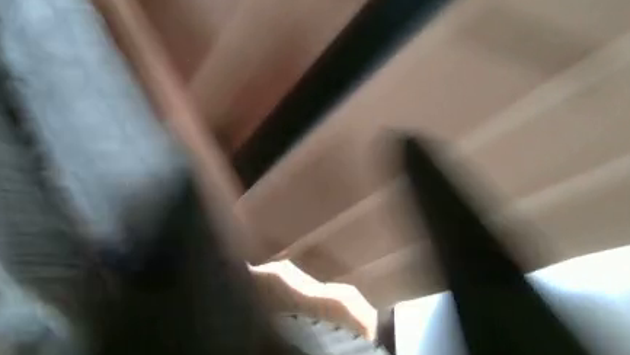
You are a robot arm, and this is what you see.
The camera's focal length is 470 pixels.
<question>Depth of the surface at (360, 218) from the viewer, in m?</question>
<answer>0.904 m</answer>
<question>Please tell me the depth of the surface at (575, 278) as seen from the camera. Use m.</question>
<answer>0.901 m</answer>
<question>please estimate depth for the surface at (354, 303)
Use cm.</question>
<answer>129.7 cm</answer>
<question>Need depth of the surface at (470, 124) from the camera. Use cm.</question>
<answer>60.7 cm</answer>
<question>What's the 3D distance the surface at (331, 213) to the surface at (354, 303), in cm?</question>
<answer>50.1 cm</answer>
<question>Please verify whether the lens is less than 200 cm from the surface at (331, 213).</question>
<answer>Yes</answer>
